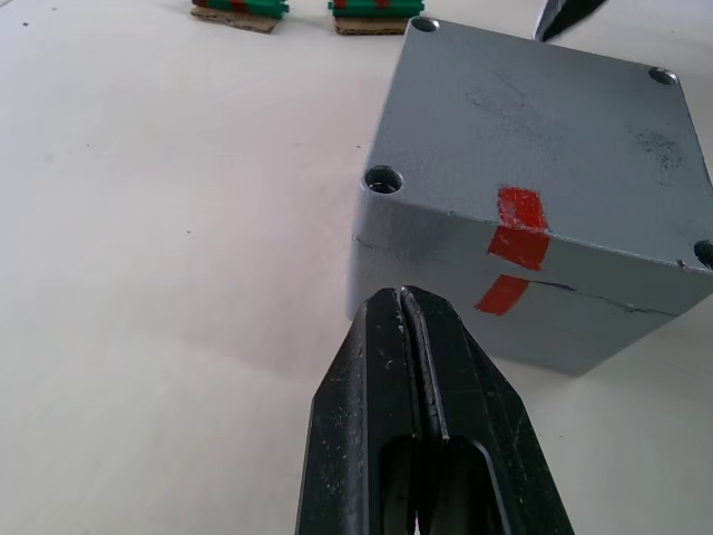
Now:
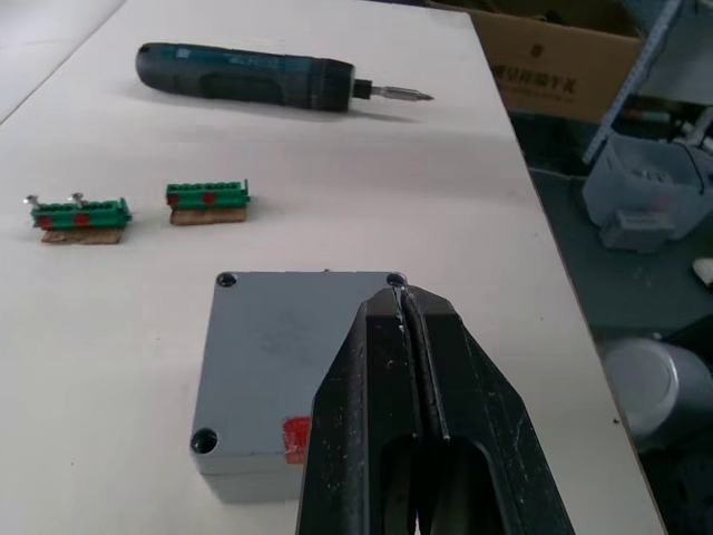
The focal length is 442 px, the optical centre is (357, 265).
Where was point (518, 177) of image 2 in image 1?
out of view
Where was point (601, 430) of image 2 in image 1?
out of view
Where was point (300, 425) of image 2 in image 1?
[521, 198]
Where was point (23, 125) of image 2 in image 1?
out of view
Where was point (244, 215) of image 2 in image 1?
hidden
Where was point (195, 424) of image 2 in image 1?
[373, 160]
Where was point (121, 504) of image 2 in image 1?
[236, 284]
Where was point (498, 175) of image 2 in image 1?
out of view
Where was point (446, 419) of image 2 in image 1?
on the gripper
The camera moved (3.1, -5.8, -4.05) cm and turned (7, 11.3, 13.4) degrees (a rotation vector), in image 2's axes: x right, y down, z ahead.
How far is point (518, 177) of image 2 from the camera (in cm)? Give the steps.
In image 1: out of view, so can't triangulate
Estimated depth ≈ 33.2 cm
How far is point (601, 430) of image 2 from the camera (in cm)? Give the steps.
In image 1: out of view, so can't triangulate
Estimated depth ≈ 20.8 cm
